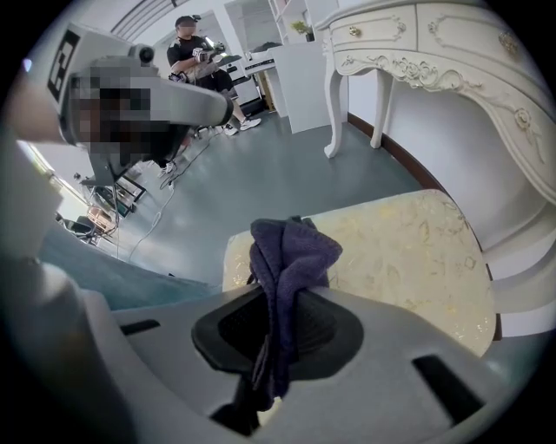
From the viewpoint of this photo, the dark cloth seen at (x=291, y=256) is 10.0 centimetres away.
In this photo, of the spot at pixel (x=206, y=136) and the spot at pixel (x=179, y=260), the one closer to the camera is the spot at pixel (x=179, y=260).
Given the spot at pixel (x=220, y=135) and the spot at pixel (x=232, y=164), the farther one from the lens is the spot at pixel (x=220, y=135).
